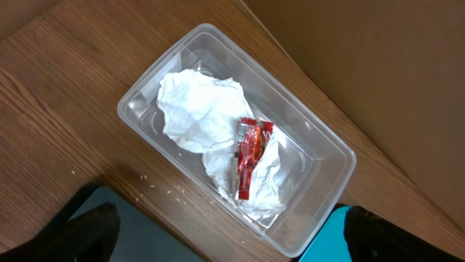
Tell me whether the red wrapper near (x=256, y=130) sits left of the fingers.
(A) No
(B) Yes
A
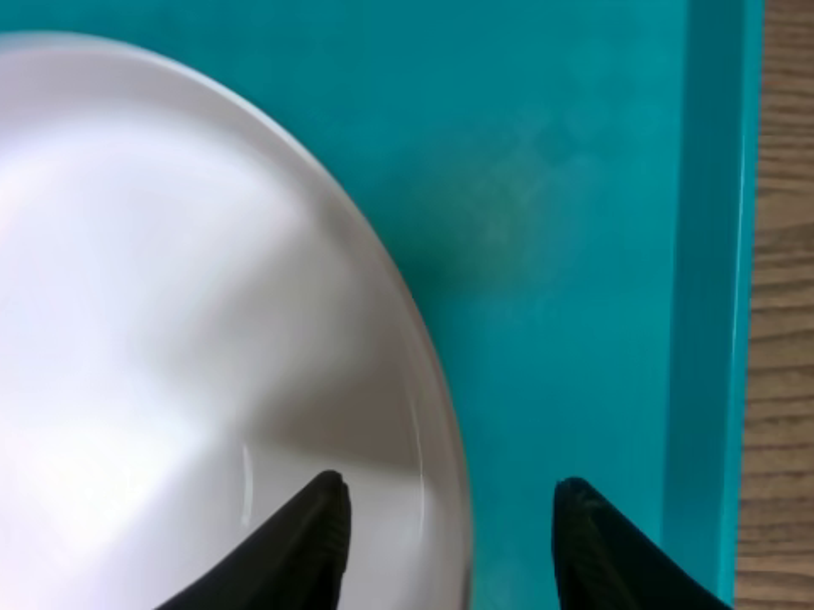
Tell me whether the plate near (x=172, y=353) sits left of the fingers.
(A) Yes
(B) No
A
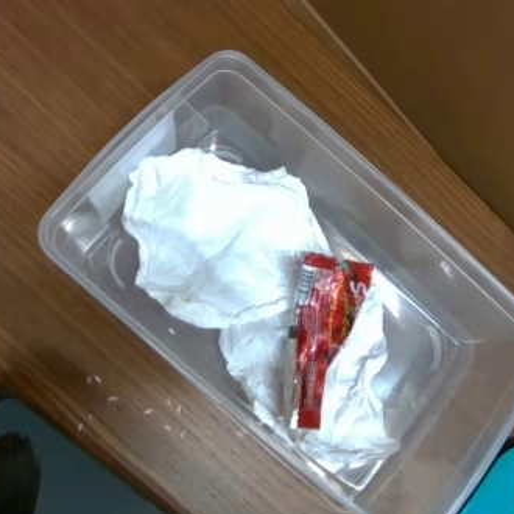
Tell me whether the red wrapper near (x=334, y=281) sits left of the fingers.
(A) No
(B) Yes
A
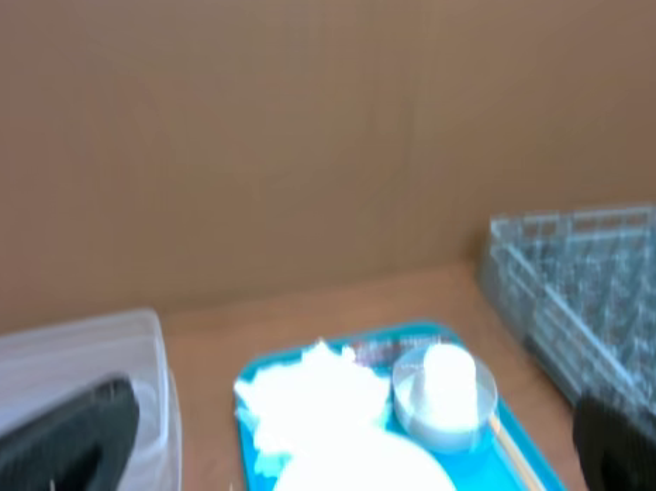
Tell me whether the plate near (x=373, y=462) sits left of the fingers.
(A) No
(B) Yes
A
